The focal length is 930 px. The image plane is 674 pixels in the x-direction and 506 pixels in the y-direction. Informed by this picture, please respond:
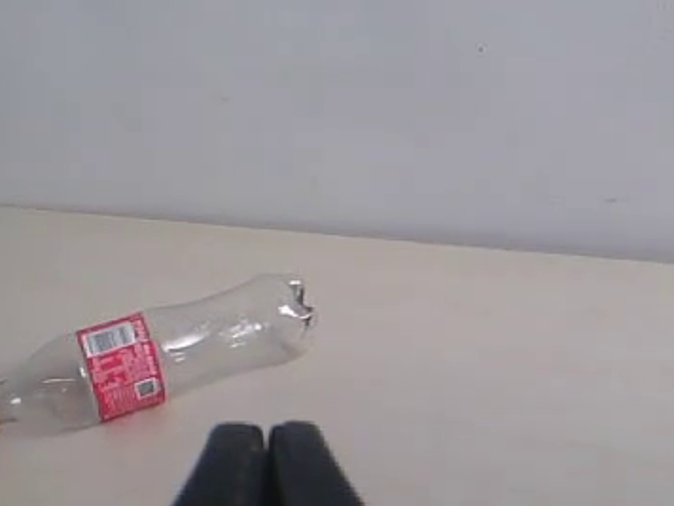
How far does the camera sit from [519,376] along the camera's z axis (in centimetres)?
63.0

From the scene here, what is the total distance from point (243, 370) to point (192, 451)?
8.6 cm

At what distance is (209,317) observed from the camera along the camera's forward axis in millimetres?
649

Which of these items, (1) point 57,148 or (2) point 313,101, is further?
(1) point 57,148

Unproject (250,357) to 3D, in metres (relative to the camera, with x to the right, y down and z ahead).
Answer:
(-0.061, 0.074, 0.661)

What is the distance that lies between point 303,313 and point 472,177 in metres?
0.20

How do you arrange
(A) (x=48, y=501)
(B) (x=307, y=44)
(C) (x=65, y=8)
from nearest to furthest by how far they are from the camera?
(A) (x=48, y=501)
(B) (x=307, y=44)
(C) (x=65, y=8)

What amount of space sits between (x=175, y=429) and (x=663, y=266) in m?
0.39

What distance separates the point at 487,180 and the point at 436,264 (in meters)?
0.08

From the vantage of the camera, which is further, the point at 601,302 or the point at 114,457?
the point at 601,302

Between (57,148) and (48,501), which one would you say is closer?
(48,501)

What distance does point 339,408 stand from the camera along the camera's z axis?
24.35 inches

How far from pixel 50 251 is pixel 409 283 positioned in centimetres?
36.2

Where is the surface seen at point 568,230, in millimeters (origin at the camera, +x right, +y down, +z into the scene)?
(184, -18, 767)

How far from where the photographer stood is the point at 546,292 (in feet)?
2.36

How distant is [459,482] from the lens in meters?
0.55

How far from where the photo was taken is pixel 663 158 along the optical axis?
708mm

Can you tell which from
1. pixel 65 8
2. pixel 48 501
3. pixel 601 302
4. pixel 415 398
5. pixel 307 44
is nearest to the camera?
pixel 48 501

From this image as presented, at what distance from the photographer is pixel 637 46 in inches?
26.41

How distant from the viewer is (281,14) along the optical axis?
29.84 inches

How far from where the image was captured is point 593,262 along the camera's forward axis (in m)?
0.75

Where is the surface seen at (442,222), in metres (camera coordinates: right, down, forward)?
(0.089, -0.026, 0.808)

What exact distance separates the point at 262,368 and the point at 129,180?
33.2 centimetres
